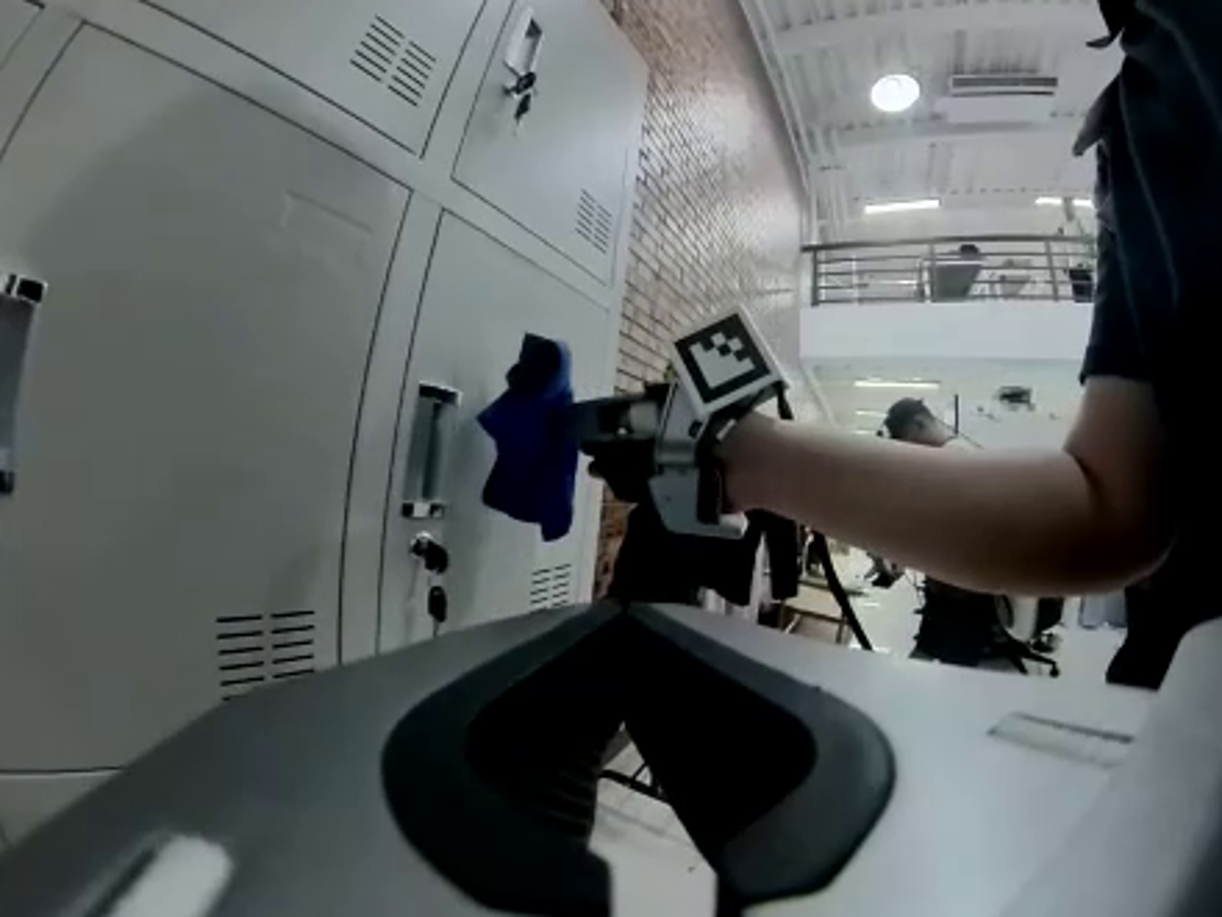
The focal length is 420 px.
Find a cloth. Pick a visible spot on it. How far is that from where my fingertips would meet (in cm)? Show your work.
Where the fingertips would meet: at (649, 597), depth ≈ 11.0 cm
Cloth: at (531, 434), depth ≈ 32.1 cm
Forward = object depth − fingertip depth = 32.1 − 11.0 = 21.1 cm
Right of the fingertips ≈ -7.7 cm
Down from the fingertips ≈ -3.0 cm
Distance = √(forward² + right² + down²) = √(21.1² + (-7.7)² + (-3.0)²) = 22.7 cm
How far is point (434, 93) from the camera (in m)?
0.296
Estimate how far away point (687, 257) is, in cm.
195.2
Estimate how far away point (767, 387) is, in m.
0.280
